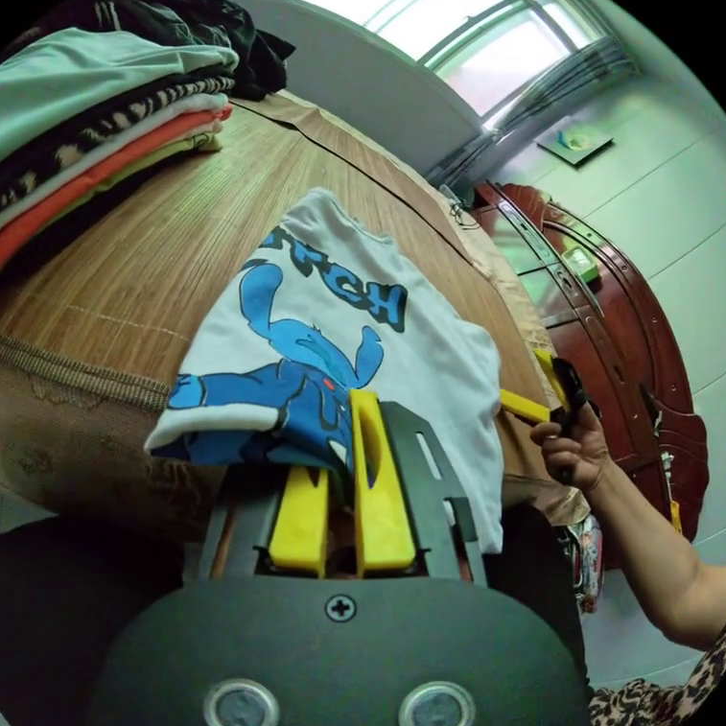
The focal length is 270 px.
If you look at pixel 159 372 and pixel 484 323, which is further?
pixel 484 323

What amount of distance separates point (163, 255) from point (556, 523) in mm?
1092

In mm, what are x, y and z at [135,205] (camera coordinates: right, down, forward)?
(-217, -166, 184)

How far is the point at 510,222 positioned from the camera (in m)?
1.565

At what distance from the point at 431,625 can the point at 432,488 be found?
42 mm

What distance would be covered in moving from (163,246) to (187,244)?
2.3cm

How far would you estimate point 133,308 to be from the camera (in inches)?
5.69

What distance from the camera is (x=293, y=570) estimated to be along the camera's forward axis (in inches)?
2.12

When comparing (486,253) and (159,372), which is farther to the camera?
(486,253)

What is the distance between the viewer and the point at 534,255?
135.5cm

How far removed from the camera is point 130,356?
0.129 m

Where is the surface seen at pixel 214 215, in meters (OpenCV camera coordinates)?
(-0.155, -0.165, 0.244)

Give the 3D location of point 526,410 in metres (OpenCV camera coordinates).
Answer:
(0.268, 0.070, 0.393)

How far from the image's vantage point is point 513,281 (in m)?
1.266

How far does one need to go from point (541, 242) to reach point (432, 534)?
1865 mm

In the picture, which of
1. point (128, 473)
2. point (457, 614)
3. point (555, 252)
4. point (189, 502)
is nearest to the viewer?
point (457, 614)

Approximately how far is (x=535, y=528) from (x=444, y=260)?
0.720m

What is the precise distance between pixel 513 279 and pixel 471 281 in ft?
1.946

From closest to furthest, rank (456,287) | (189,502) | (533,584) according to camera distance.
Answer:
1. (189,502)
2. (533,584)
3. (456,287)

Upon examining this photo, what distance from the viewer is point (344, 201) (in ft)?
1.674

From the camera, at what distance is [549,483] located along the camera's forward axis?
1.644ft

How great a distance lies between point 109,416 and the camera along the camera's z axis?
113 mm

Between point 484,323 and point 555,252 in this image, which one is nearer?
point 484,323
